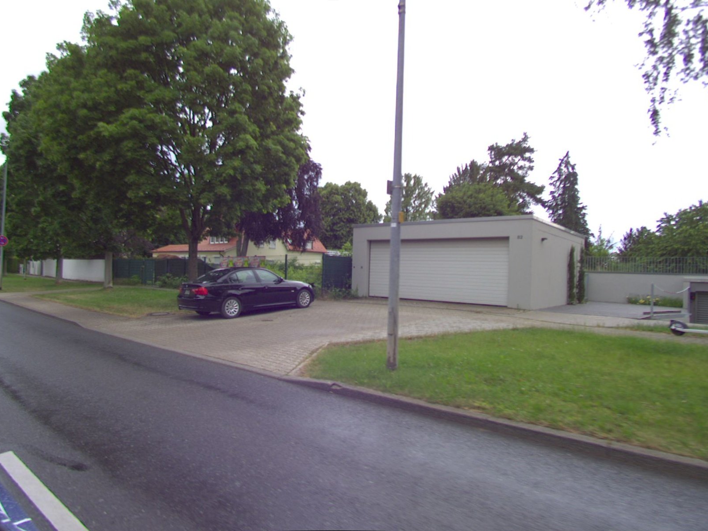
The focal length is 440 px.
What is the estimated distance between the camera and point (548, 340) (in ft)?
26.7

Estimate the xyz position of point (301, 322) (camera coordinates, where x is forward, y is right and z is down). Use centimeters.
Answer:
(1209, -146, 152)

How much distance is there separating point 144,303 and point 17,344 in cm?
947

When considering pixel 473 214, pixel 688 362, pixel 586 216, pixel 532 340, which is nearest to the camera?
pixel 688 362

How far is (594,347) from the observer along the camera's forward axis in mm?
7287

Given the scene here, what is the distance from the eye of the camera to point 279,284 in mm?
13769

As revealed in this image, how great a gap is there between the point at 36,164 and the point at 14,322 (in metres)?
9.42

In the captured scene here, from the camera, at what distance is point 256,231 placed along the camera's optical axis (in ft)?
139

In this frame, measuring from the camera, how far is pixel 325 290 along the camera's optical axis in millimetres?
18257

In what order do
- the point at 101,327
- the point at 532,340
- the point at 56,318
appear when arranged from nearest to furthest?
the point at 532,340 < the point at 101,327 < the point at 56,318

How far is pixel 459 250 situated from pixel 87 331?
1230cm

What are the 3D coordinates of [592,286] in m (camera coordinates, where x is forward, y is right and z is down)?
(22.60, 11.92, 1.02)

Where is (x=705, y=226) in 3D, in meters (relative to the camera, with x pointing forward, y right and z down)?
(40.96, 31.49, -3.36)

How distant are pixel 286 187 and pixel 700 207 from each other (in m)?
44.3

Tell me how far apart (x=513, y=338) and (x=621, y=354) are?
1868 mm

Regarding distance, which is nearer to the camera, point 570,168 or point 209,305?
point 209,305

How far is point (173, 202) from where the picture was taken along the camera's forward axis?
13469 millimetres

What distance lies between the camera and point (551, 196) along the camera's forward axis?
2100 inches

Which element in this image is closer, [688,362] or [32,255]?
[688,362]

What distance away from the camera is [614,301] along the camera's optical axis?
22.0m

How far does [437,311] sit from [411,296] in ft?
10.7

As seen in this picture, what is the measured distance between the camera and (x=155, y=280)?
1168 inches

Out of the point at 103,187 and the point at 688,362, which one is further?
the point at 103,187
